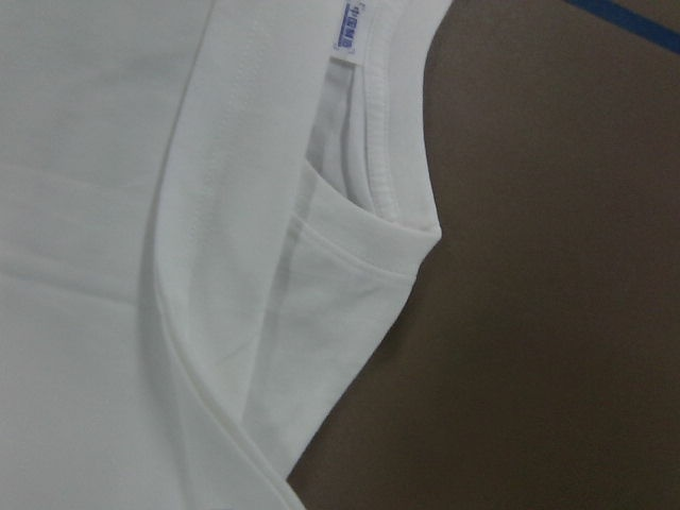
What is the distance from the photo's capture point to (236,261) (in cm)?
20.4

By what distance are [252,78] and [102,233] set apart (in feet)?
0.285

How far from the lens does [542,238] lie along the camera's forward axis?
0.238 m

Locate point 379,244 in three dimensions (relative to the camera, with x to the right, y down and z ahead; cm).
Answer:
(1.7, -0.4, 21.5)

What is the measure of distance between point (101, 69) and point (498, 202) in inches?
7.09

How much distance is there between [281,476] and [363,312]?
0.077 meters

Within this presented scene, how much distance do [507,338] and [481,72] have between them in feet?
0.414

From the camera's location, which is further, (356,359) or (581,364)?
(581,364)

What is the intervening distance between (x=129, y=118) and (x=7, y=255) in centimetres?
7.0

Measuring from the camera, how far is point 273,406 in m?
0.209

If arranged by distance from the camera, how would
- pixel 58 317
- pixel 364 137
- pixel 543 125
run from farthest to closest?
pixel 543 125
pixel 364 137
pixel 58 317

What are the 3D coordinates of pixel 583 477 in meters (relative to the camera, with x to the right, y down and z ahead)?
(0.121, 0.112, 0.244)

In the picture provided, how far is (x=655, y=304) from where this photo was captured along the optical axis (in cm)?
25.2

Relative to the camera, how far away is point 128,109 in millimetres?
195

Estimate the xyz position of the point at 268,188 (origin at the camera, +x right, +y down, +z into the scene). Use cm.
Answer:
(-3.1, -2.7, 20.5)

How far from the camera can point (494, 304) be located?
0.233 m

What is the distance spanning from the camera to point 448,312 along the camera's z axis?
228mm

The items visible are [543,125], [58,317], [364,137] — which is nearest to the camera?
[58,317]

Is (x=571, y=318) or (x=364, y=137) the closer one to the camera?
(x=364, y=137)

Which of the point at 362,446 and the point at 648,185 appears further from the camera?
the point at 648,185

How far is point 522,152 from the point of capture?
0.235 m

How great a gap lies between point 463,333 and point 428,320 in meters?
0.019

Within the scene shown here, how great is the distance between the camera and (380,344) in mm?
221
